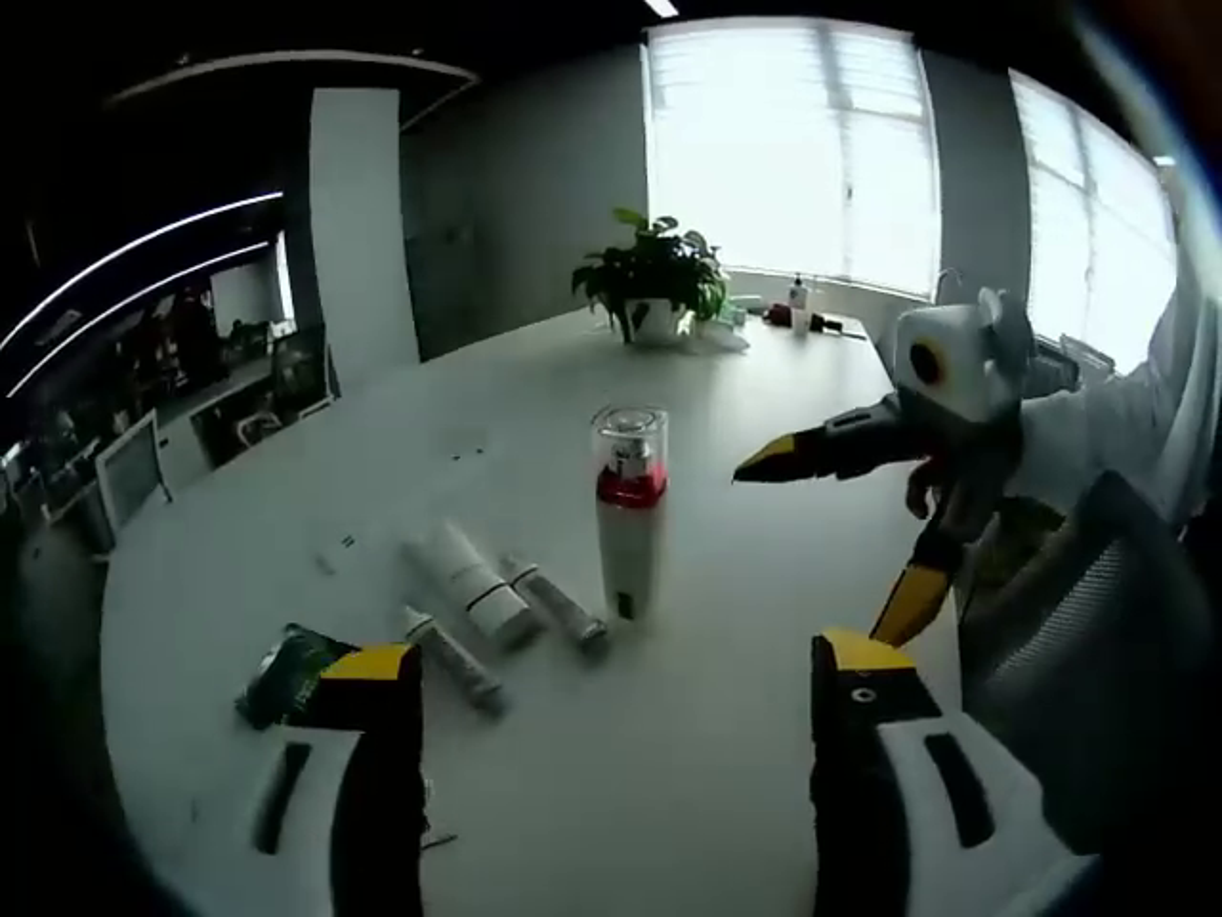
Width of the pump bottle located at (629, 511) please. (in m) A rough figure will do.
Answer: 0.04 m, roughly.
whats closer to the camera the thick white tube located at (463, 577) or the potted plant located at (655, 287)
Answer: I'd say the thick white tube.
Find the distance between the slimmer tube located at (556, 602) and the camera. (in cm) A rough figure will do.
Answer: That's 28 cm.
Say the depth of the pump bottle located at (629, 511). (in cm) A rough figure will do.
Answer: 23 cm, roughly.
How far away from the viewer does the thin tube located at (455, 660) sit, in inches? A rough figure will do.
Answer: It's about 9 in away.
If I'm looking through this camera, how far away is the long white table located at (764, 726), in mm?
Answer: It's about 205 mm away.
